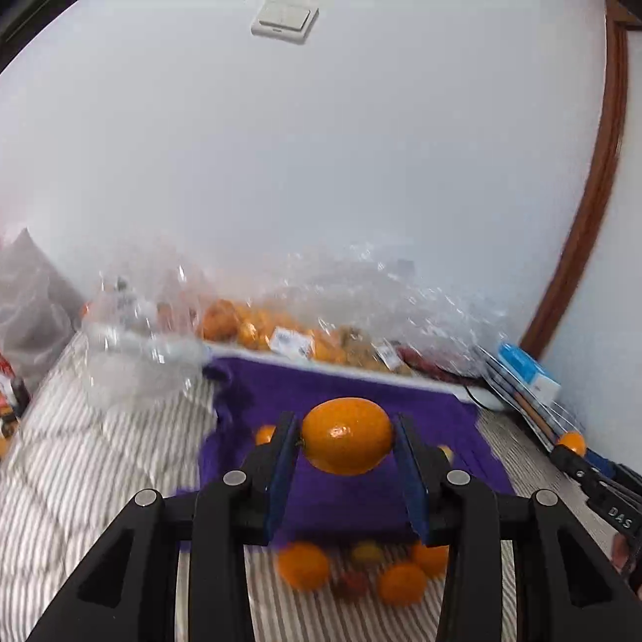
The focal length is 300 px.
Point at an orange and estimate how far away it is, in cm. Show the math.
Location: (345, 433)
Endpoints: (346, 397), (346, 475)
Apparent span = 475 − 397 = 78 px
Real span ≈ 3.0 cm
Distance = focal length × real span / apparent span = 300 × 3.0 / 78 = 11.5 cm
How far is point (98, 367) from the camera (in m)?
0.203
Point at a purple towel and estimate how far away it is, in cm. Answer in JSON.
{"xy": [329, 509], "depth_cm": 24.2}
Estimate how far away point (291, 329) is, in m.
0.450
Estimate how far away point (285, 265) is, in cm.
47.4
